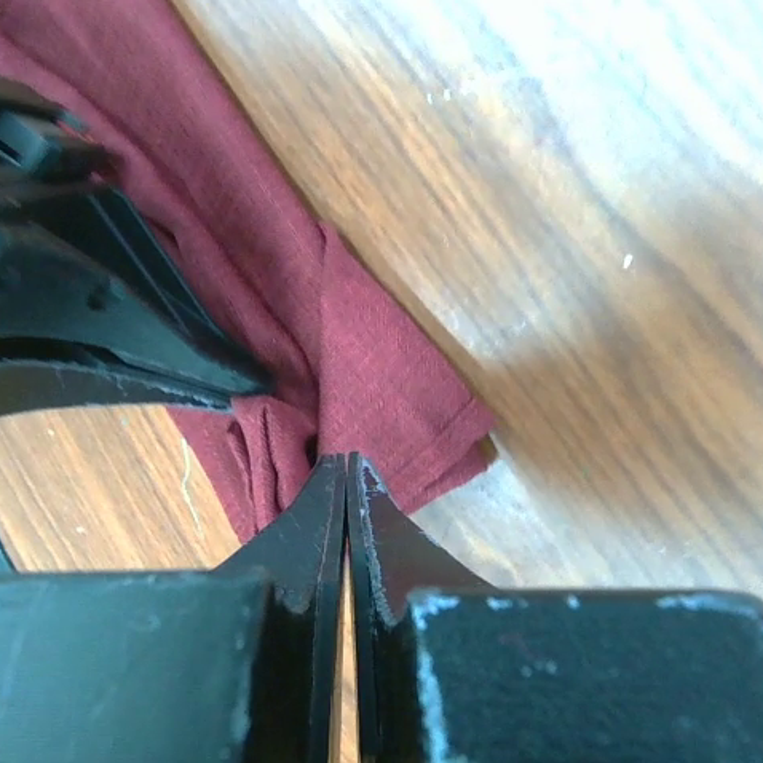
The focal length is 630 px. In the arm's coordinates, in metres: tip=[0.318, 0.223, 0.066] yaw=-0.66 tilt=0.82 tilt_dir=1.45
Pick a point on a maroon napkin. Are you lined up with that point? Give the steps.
Maroon napkin: at (366, 387)
Going straight down, the gripper lands at: (423, 425)
Offset right in the image ≈ -0.018 m
Offset up in the image ≈ 0.012 m
Image right, in the arm's axes = (cos(yaw), sin(yaw)) = (cos(-0.66), sin(-0.66)) = (0.790, -0.613)
Image up, in the arm's axes = (-sin(yaw), cos(yaw)) = (0.613, 0.790)
Move = offset right * image right + offset up * image up = -0.018 * (0.790, -0.613) + 0.012 * (0.613, 0.790) = (-0.007, 0.021) m
Target = tip + move = (0.318, 0.223) + (-0.007, 0.021) = (0.311, 0.244) m
Distance to move = sqrt((-0.007)^2 + 0.021^2) = 0.022 m
Lined up (within 0.02 m)? 0.022 >= 0.02, so no
